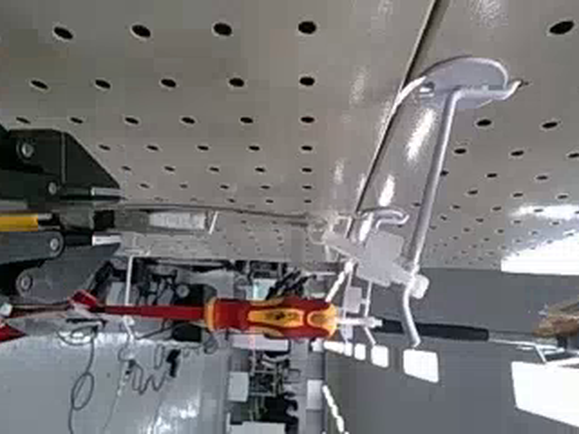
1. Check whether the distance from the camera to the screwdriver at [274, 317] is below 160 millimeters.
no
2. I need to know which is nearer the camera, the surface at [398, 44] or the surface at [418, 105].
Should be the surface at [398, 44].
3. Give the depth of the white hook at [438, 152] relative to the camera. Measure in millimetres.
Close to 168 millimeters.
